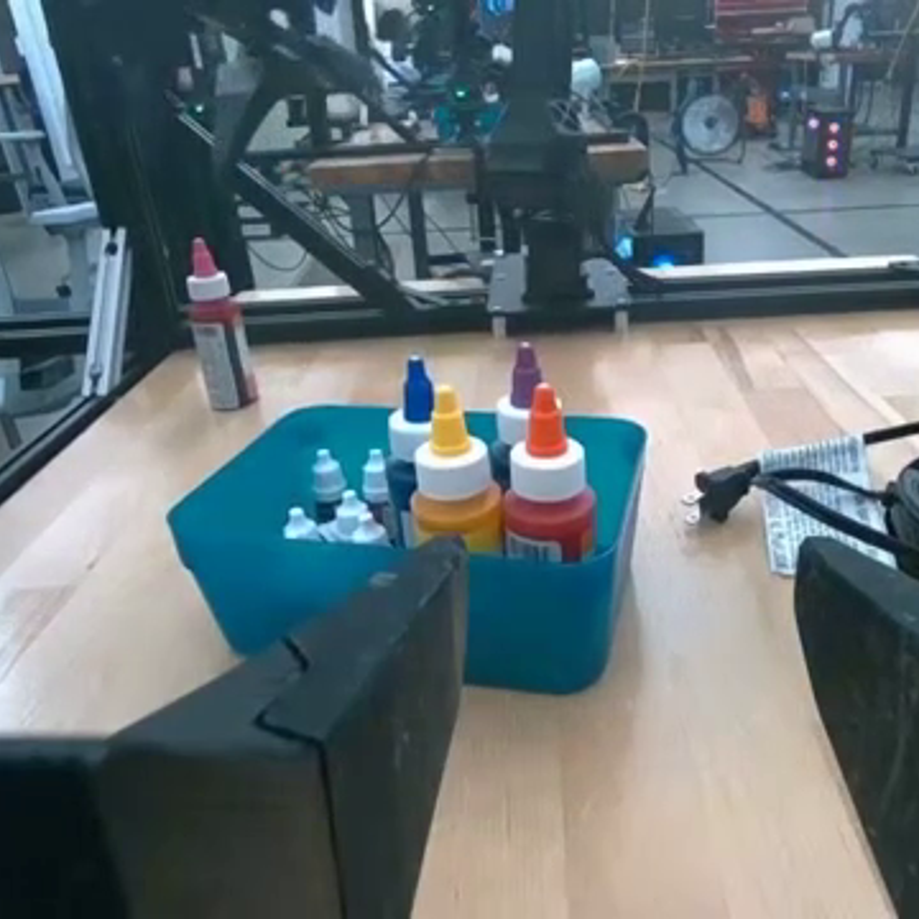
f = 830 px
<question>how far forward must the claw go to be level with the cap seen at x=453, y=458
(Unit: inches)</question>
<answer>7.1 in.</answer>
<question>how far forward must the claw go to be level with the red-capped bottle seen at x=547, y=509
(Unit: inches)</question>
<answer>7.0 in.</answer>
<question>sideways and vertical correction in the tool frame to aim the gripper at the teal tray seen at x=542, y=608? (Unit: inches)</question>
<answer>0.6 in to the left, 3.9 in down.</answer>
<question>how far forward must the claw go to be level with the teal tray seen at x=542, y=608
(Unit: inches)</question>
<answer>6.6 in.</answer>
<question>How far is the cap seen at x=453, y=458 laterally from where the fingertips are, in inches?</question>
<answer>1.9 in to the left.</answer>
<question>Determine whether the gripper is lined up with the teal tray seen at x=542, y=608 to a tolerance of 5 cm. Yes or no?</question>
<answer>No.</answer>
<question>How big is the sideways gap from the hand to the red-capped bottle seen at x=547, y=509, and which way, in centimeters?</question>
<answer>1.4 cm to the left.</answer>
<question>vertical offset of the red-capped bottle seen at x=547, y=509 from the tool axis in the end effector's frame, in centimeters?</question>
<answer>6.5 cm down.</answer>
